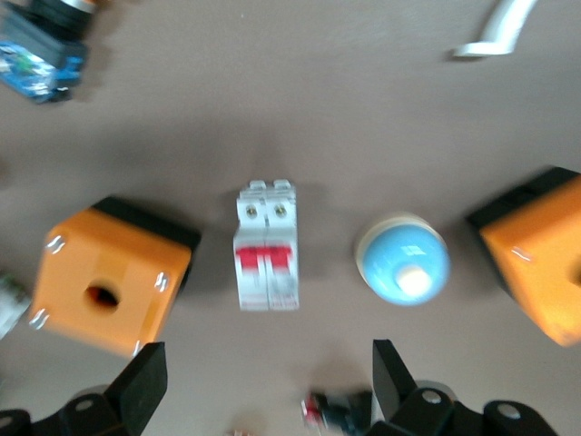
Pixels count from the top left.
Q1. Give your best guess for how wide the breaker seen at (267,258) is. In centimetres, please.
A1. 3.5

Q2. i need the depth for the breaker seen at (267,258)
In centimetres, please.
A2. 19.8

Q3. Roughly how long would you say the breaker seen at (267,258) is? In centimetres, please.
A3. 8.8

